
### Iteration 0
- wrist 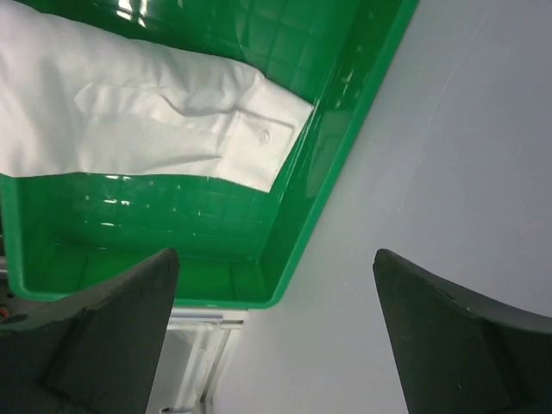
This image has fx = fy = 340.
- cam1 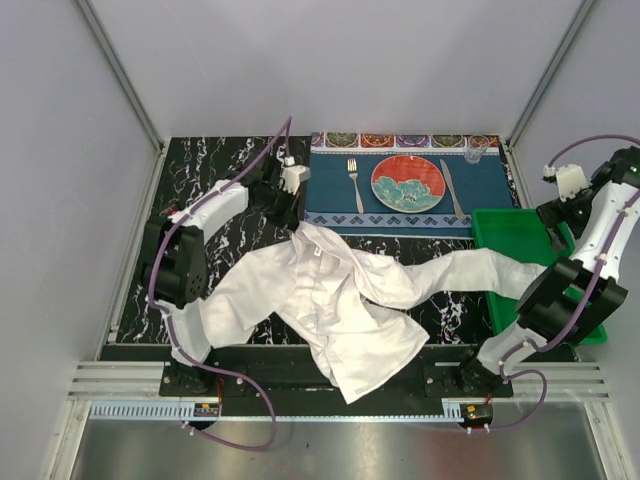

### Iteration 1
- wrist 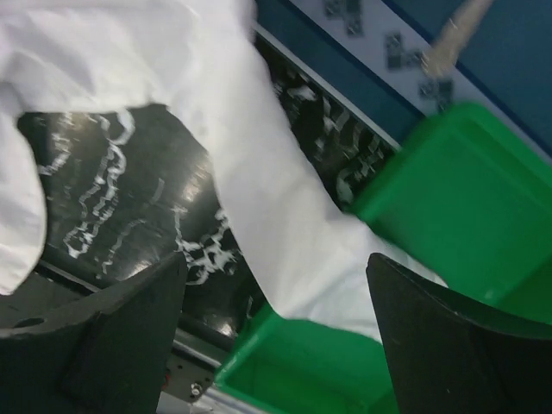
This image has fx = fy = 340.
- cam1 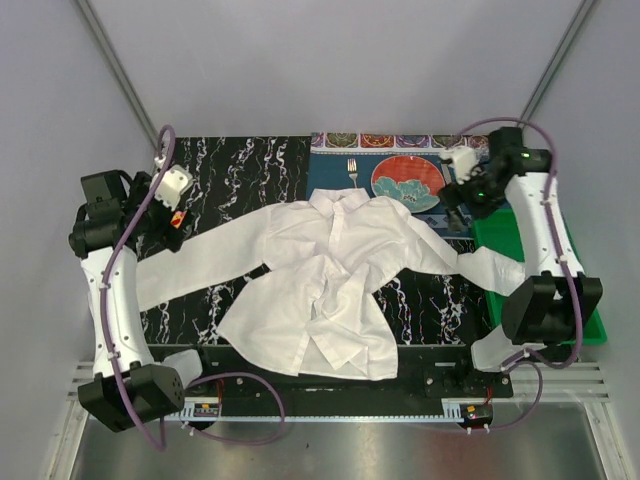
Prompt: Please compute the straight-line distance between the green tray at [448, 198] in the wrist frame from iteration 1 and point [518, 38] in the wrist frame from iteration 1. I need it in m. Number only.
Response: 0.151

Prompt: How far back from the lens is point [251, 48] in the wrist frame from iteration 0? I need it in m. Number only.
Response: 0.276

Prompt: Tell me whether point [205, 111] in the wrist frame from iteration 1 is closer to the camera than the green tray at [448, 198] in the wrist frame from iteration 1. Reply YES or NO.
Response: YES.

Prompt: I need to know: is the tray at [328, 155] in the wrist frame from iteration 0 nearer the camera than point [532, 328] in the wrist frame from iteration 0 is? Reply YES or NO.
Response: NO.

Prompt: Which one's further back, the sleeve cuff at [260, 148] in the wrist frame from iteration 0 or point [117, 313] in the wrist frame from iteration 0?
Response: sleeve cuff at [260, 148] in the wrist frame from iteration 0

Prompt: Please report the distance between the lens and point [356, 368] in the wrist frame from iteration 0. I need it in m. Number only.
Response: 0.248

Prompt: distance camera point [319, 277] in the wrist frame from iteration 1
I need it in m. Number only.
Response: 0.306

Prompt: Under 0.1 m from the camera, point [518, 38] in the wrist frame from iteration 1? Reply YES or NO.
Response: NO.

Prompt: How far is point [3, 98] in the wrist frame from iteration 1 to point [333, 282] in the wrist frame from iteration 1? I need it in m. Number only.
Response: 0.325

